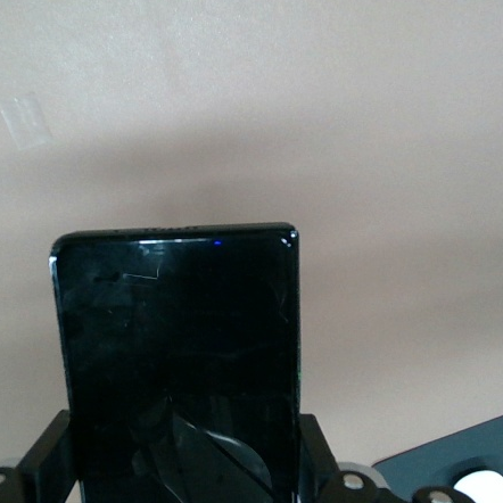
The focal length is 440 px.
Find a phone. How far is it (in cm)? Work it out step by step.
Pixel: (180, 319)
Opposite edges: (68, 381), (299, 376)
Size in the image = sqrt((299 - 68)^2 + (381 - 376)^2) = 231 px
True size ≈ 7.1 cm
Distance = focal length * true size / size in the image = 440 * 7.1 / 231 = 13.5 cm
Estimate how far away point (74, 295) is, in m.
0.131
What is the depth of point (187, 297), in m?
0.129
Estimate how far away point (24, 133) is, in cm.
27.8
